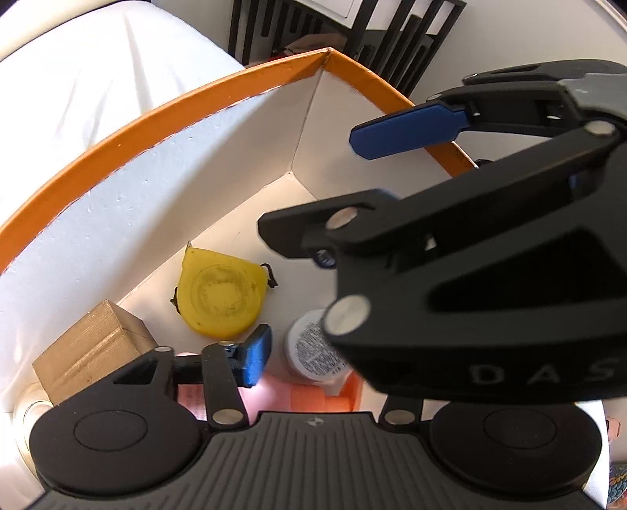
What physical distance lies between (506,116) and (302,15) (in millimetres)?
1059

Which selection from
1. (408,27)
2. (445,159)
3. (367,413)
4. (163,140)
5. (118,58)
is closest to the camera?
(367,413)

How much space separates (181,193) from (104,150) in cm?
5.9

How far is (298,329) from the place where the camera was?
0.15 m

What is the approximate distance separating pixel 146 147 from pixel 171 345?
0.376 feet

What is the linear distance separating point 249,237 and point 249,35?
930mm

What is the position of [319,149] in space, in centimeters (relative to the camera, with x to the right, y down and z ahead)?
(0.3, -7.1, 17.7)

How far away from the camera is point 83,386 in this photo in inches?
3.34

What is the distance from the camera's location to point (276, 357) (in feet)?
0.54

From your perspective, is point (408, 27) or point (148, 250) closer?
point (148, 250)

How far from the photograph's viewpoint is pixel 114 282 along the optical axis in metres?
0.13

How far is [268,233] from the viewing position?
0.09 metres

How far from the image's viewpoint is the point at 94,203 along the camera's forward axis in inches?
3.29

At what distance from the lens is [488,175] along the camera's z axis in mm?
40

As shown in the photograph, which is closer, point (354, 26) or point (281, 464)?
point (281, 464)

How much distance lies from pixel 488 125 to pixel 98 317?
17.5 cm

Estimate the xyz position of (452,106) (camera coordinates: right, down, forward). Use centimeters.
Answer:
(5.3, -6.0, 9.3)

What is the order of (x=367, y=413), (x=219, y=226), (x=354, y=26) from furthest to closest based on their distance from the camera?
1. (x=354, y=26)
2. (x=219, y=226)
3. (x=367, y=413)

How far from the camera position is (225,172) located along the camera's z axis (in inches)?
5.85

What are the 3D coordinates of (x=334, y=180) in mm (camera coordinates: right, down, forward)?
(13, -54, 188)

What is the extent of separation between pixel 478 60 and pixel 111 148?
0.89 metres

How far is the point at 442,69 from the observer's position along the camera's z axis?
26.65 inches

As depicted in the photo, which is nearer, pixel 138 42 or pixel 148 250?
pixel 148 250
